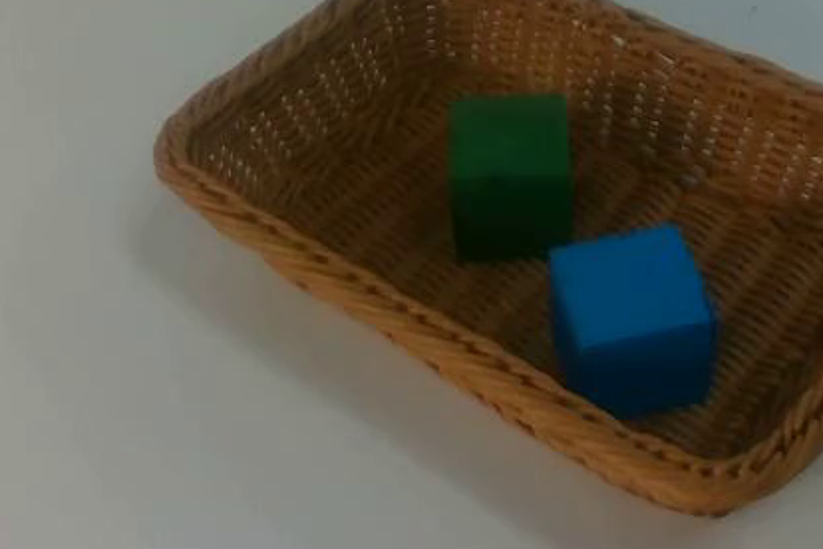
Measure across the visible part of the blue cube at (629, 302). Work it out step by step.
Real span ≈ 6.8 cm
Edges: (616, 235), (652, 412)
Span in the image = √((652 − 616)² + (412 − 235)²) = 181 px
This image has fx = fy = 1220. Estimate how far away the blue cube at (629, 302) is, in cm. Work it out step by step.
Distance from the camera = focal length × real span ÷ span in the image = 1220 × 6.8 ÷ 181 = 45.8 cm
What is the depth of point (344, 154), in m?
0.567
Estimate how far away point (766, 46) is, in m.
0.619
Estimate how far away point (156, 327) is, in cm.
52.2
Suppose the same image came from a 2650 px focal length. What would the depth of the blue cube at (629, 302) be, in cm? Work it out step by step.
Distance from the camera = focal length × real span ÷ span in the image = 2650 × 6.8 ÷ 181 = 99.6 cm
